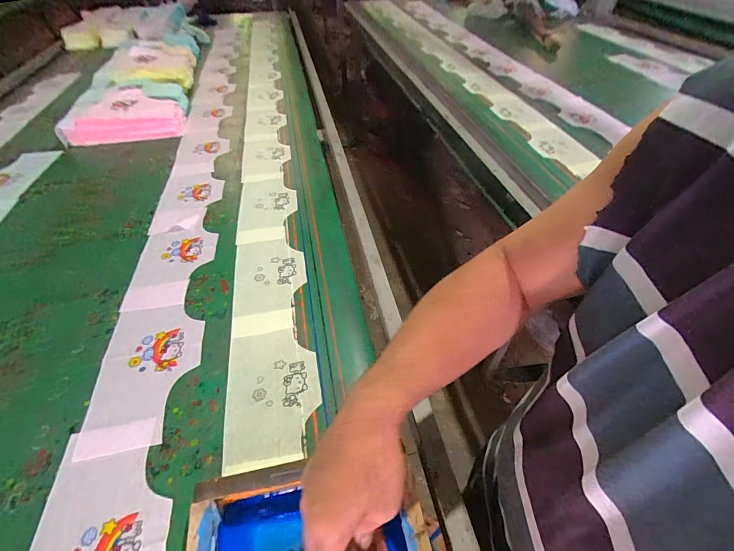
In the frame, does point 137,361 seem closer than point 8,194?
Yes

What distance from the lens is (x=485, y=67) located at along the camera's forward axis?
1.380 meters

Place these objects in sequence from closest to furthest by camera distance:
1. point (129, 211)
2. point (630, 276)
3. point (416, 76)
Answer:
point (630, 276) → point (129, 211) → point (416, 76)

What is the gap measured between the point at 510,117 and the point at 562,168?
11.77 inches

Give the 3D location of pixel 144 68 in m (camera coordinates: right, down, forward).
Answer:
(-0.852, -0.792, 1.354)

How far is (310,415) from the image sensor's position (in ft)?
1.653

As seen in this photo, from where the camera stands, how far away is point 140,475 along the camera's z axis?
0.452m

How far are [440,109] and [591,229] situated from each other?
0.928 metres

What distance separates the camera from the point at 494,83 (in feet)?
4.287

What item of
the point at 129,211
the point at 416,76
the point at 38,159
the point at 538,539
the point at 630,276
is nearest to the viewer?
the point at 630,276

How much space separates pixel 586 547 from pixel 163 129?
1.342 metres

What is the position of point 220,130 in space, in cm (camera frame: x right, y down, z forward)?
(-47.8, -47.4, 115.2)

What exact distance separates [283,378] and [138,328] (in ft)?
0.939

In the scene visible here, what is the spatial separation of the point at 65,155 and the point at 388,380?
1213 millimetres

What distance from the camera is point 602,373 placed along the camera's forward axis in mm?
274

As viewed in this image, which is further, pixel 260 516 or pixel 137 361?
pixel 137 361

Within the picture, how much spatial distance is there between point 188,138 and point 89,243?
50.4cm

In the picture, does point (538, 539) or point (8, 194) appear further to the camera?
point (8, 194)

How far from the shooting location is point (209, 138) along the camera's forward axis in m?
1.121

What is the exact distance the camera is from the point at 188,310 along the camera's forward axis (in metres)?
0.635

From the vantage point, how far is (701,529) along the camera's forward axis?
0.208m

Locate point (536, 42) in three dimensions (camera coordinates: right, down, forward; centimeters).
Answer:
(76.6, -105.1, 159.4)

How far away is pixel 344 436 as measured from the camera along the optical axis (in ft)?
0.997
